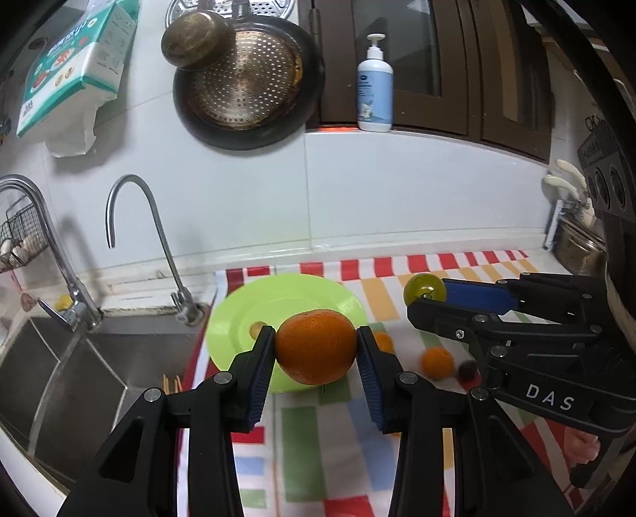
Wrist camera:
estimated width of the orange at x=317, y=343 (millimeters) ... 36
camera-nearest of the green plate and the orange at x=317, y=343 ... orange
